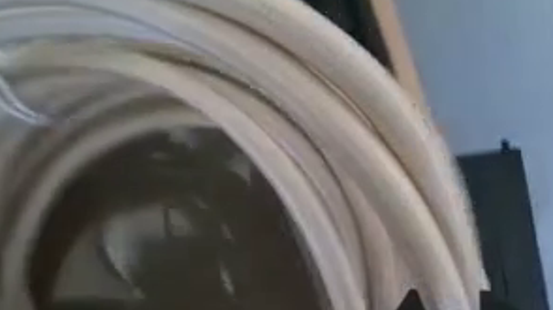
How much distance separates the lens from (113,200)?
0.547 ft

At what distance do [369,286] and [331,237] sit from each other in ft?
0.04

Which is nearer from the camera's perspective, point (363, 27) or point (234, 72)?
point (234, 72)

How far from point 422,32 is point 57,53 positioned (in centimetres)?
115.0

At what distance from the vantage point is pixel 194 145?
15.9 centimetres

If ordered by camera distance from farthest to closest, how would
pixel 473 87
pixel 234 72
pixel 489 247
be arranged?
pixel 473 87, pixel 489 247, pixel 234 72

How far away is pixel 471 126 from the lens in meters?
1.19

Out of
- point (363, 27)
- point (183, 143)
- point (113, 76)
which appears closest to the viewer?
point (113, 76)

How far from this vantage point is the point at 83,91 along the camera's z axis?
0.14 meters

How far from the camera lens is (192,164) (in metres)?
0.16

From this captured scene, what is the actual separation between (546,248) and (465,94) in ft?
1.17

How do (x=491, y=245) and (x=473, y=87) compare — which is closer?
(x=491, y=245)

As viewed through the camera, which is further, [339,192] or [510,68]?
[510,68]

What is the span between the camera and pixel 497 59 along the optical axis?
48.22 inches

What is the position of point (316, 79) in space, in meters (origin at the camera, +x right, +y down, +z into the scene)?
(0.007, -0.012, 0.102)

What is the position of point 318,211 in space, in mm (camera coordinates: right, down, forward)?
(8, 11, 115)

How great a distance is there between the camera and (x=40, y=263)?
168 mm

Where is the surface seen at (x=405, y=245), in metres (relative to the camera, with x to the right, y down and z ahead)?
(0.020, 0.014, 0.092)

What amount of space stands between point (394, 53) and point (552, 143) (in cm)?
110.1

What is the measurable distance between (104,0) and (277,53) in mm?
30

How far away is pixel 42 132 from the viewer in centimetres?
14.9

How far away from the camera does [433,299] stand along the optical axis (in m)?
0.09

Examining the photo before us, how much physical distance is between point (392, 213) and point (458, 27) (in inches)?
47.74
